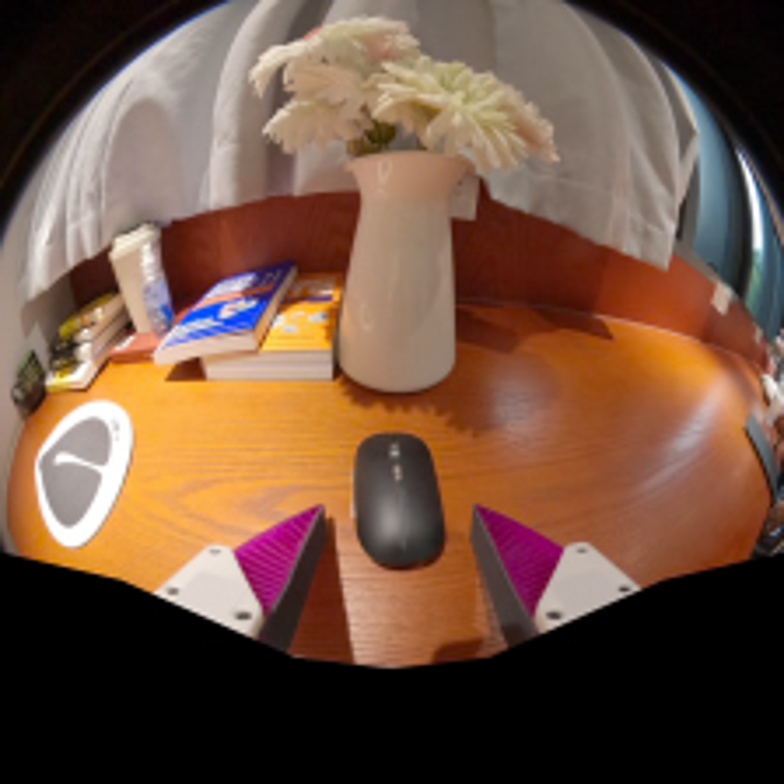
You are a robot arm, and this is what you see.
Q: What's the dark mouse at (x=400, y=498)'s width? Tell me briefly.
A: 5.4cm
Q: Tell me which of the tall cream vase at (x=400, y=271) and the wooden table at (x=596, y=421) is more distant from the lens. Tell me briefly.
A: My answer is the wooden table.
